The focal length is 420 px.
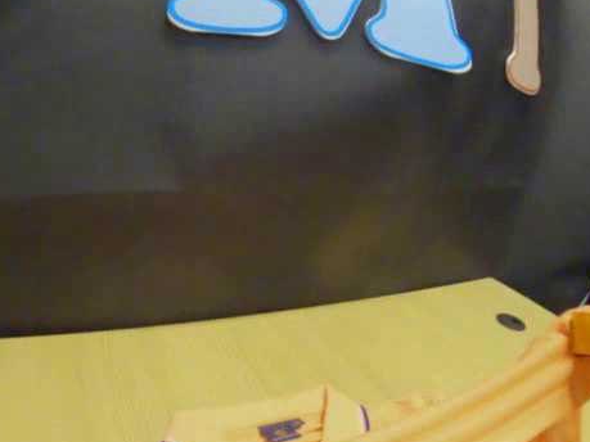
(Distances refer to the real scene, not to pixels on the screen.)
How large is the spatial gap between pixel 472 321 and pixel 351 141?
1.141 feet

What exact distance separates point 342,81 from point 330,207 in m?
0.168

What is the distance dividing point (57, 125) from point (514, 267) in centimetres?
84.2

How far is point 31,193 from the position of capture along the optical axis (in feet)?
1.087

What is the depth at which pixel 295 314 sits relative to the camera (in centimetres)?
50.7

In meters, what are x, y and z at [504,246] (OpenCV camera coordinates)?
(0.415, 0.037, 0.731)

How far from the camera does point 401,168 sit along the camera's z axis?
0.526 m

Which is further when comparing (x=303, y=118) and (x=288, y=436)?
(x=303, y=118)

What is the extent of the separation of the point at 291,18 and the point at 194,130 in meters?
0.182

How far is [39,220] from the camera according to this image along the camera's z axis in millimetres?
341

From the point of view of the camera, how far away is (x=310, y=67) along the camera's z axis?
0.427m

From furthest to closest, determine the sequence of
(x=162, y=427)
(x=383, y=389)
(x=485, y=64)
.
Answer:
(x=485, y=64) > (x=383, y=389) > (x=162, y=427)

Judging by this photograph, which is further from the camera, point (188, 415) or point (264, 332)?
point (264, 332)

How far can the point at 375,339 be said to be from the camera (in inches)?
18.88

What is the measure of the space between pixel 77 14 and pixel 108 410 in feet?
1.392

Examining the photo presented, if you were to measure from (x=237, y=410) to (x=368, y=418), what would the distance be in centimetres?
12.1

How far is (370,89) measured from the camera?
1.511 ft

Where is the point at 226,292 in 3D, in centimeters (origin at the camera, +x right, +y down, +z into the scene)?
(-7.9, 9.5, 46.9)

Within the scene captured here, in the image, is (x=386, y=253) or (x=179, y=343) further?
(x=386, y=253)

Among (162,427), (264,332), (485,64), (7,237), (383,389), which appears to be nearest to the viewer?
(162,427)

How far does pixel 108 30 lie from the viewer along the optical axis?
1.092 ft

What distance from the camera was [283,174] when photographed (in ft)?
1.481

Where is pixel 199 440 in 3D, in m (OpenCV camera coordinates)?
(-0.065, 0.192, 0.270)
